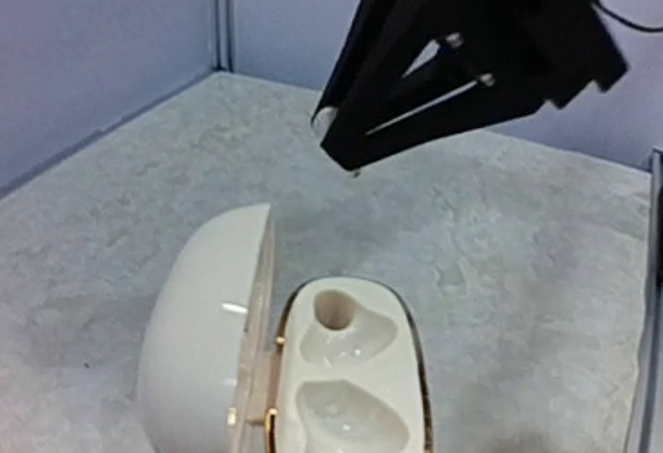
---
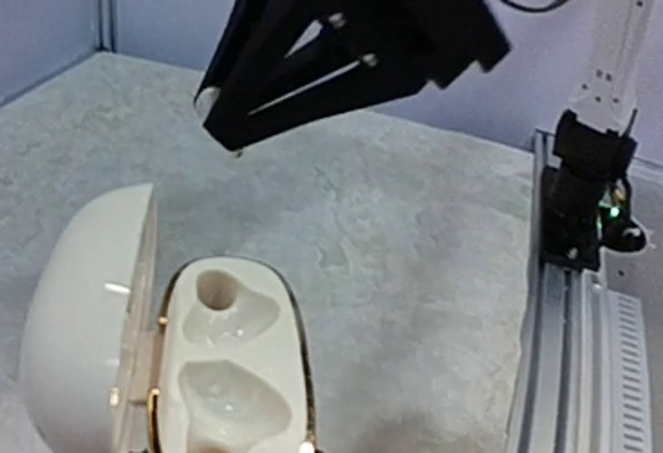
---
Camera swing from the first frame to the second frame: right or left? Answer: Right.
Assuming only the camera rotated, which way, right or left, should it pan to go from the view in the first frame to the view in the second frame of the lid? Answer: Right.
